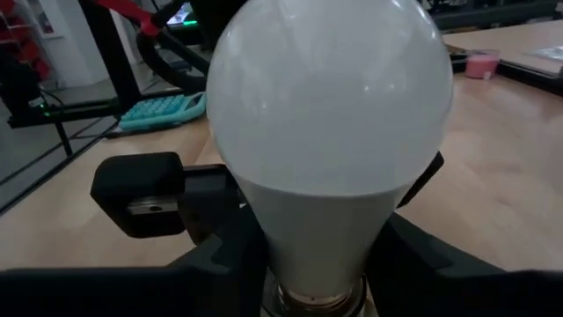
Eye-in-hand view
As far as I can tell, the surface at (91,114) is 61.6 centimetres from the camera.
As far as I can tell, the surface at (374,69) is 5.5 centimetres from the camera.
As far as I can tell, the surface at (324,153) is 5.6 centimetres from the camera.
As far as I can tell, the surface at (454,235) is 21.2 centimetres from the camera.
As far as I can tell, the surface at (26,35) is 427.5 centimetres from the camera.
As far as I can tell, the surface at (230,180) is 14.7 centimetres from the camera.
The camera sees the surface at (37,198) at a depth of 34.3 centimetres.
Taking depth into account, the surface at (37,198) and the surface at (26,35) are 563.8 centimetres apart.
